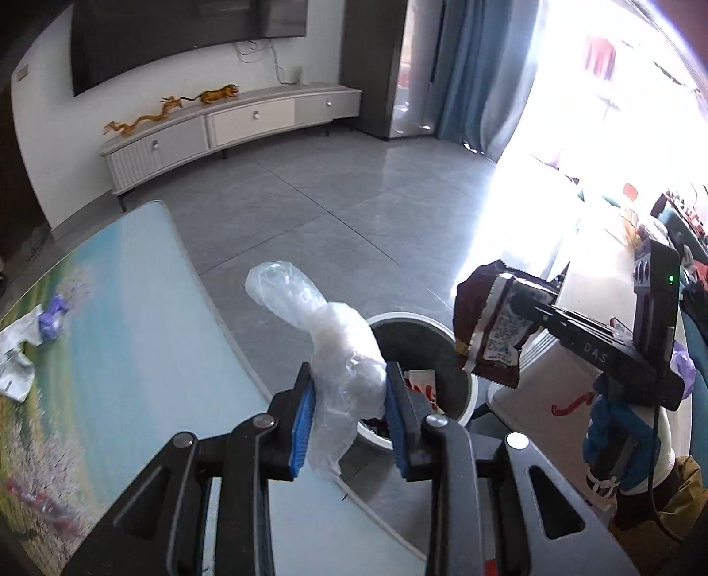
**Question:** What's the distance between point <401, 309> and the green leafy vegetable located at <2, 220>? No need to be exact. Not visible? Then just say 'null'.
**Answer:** null

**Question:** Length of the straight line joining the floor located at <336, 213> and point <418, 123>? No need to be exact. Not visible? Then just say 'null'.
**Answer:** About 1.4 metres.

